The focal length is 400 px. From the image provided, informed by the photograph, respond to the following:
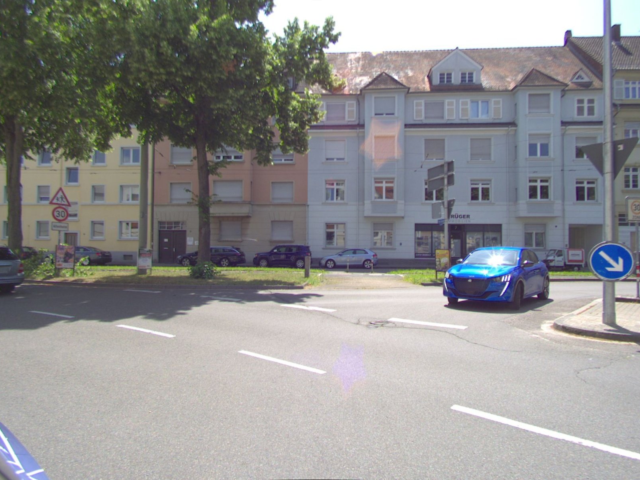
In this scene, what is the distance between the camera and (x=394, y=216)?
1240 inches

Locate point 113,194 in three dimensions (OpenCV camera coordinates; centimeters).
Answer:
(-1721, -370, 3324)

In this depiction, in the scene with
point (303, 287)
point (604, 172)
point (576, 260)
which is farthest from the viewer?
point (604, 172)

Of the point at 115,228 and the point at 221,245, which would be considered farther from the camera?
the point at 115,228

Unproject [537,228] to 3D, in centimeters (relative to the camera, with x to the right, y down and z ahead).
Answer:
(1683, -86, 3087)

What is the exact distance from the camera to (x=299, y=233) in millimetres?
32026

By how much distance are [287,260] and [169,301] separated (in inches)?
710

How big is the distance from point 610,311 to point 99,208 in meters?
35.2

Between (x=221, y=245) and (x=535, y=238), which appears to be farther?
(x=535, y=238)

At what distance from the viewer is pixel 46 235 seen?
33.8 m

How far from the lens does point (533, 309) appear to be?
28.4 feet

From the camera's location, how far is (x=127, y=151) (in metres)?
36.4

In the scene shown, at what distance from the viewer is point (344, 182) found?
31.9 metres

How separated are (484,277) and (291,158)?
82.4 ft

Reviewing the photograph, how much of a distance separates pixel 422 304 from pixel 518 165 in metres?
25.1

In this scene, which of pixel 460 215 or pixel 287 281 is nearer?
pixel 287 281

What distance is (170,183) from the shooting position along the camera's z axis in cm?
3304

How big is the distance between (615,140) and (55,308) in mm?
36655

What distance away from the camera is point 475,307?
892 centimetres

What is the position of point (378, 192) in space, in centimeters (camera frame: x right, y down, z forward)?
(544, -430, 3699)

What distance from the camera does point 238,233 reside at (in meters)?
32.5

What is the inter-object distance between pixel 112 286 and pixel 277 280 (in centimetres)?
537

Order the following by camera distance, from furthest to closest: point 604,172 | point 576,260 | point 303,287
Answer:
point 604,172
point 576,260
point 303,287
